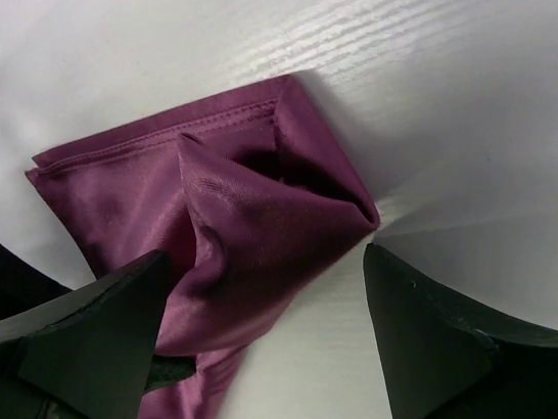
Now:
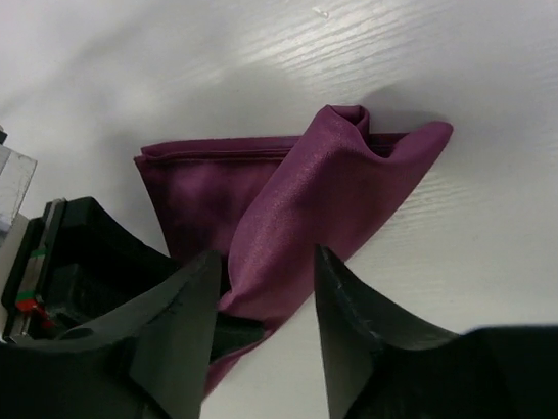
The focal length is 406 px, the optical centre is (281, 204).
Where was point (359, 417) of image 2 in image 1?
on the gripper
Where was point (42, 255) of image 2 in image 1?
moved
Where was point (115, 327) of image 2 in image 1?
on the gripper
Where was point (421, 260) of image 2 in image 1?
hidden
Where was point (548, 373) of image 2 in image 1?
on the gripper
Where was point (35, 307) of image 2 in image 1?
moved
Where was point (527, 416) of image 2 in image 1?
on the gripper
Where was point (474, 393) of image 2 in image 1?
on the gripper
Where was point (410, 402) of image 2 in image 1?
on the gripper
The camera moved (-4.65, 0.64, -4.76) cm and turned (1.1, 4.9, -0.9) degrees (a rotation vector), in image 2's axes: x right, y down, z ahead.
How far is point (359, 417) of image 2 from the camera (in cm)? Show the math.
Same point in image 1: it moves with the camera, so can't triangulate
Depth ≈ 6.5 cm
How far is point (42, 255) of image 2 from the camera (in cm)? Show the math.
Same point in image 1: it moved, so can't triangulate
Depth ≈ 17.8 cm
